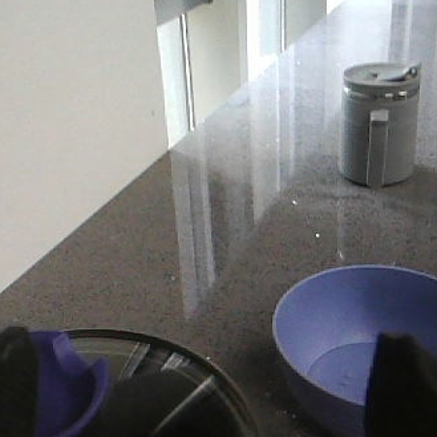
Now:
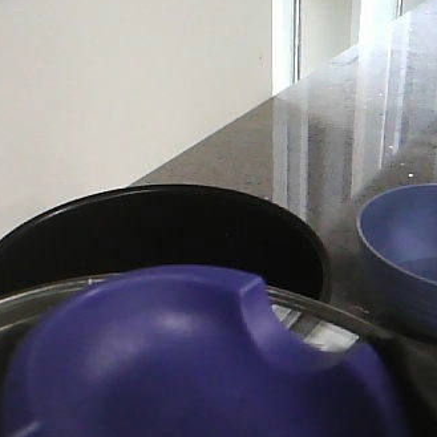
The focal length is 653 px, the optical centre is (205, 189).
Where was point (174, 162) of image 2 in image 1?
[69, 242]
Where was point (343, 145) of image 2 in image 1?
[246, 204]
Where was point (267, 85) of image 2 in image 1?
[163, 138]
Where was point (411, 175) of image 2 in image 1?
[317, 236]
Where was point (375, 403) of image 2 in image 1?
moved
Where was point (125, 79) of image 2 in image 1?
[5, 165]
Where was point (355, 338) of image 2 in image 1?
out of view
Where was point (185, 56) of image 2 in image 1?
[71, 128]
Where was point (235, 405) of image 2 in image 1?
out of view
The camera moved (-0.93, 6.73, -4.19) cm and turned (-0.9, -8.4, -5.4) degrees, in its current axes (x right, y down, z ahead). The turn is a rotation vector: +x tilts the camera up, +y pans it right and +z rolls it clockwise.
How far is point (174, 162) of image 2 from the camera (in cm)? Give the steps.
Same point in image 1: (69, 242)
Lens distortion: small
Without the rotation = (69, 242) rotated by (0.9, 8.4, 5.4) degrees = (163, 222)
Parallax in y = 222 − 162 = 60 px
Pixels from centre = 222 − 189 = 33 px
Depth = (focal length × move down − pixels from centre × move ahead) / parallax = (653 × 6.73 − 33 × (-4.19)) / 60 = (4394.69 − (-138.27)) / 60 = 4532.96 / 60 = 75.5 cm
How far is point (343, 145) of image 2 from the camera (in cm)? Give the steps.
Same point in image 1: (246, 204)
Lens distortion: small
Without the rotation = (246, 204) rotated by (0.9, 8.4, 5.4) degrees = (342, 202)
Parallax in y = 202 − 145 = 57 px
Pixels from centre = 202 − 189 = 13 px
Depth = (focal length × move down − pixels from centre × move ahead) / parallax = (653 × 6.73 − 13 × (-4.19)) / 57 = (4394.69 − (-54.47)) / 57 = 4449.16 / 57 = 78.1 cm
